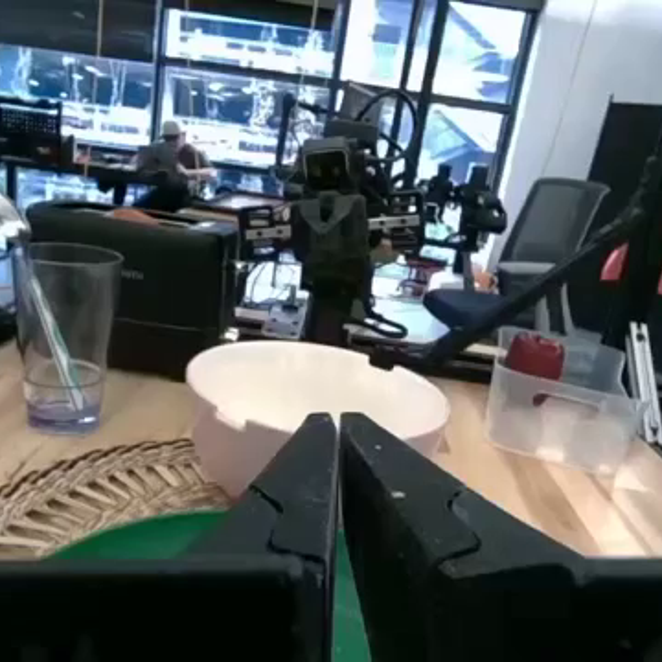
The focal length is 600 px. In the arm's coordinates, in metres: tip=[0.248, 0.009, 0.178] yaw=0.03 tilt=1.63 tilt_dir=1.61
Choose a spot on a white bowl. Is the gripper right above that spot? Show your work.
White bowl: at (265, 383)
Spot straight below the gripper: below the image
Offset right in the image ≈ -0.008 m
Offset up in the image ≈ 0.359 m
Image right, in the arm's axes = (cos(yaw), sin(yaw)) = (cos(0.03), sin(0.03)) = (1.000, 0.030)
Image up, in the arm's axes = (-sin(yaw), cos(yaw)) = (-0.030, 1.000)
Move = offset right × image right + offset up × image up = -0.008 × (1.000, 0.030) + 0.359 × (-0.030, 1.000) = (-0.019, 0.359) m
New position = tip + move = (0.248, 0.009) + (-0.019, 0.359) = (0.229, 0.368) m
Length of the move = √((-0.019)² + 0.359²) = 0.360 m
Lined up (within 0.02 m)? 0.360 ≥ 0.02, so no
